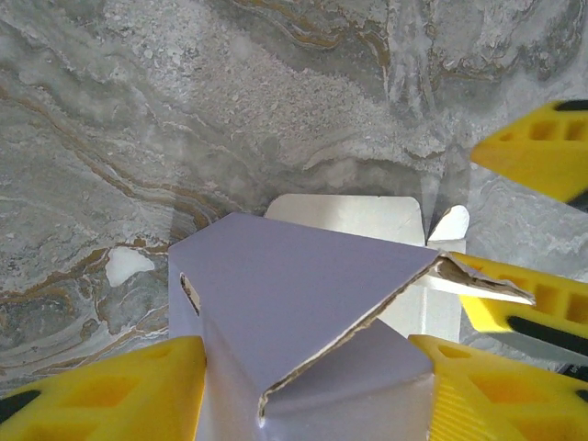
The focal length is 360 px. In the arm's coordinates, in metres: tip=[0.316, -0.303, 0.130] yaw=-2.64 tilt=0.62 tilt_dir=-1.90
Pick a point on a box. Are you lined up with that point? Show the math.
Box: at (294, 294)
Going straight down, the gripper lands at: (303, 356)
Error right in the picture ~ -0.005 m
Error up in the picture ~ 0.018 m
Picture right, in the arm's axes = (cos(yaw), sin(yaw)) = (cos(-2.64), sin(-2.64)) = (-0.877, -0.481)
Picture up, in the arm's axes = (-sin(yaw), cos(yaw)) = (0.481, -0.877)
Move = error right * picture right + error up * picture up = -0.005 * (-0.877, -0.481) + 0.018 * (0.481, -0.877) = (0.013, -0.013) m
Goal = tip + move = (0.316, -0.303) + (0.013, -0.013) = (0.329, -0.316) m
Length of the move = sqrt(0.013**2 + (-0.013)**2) = 0.018 m
Lined up (within 0.02 m)? 0.018 < 0.02, so yes
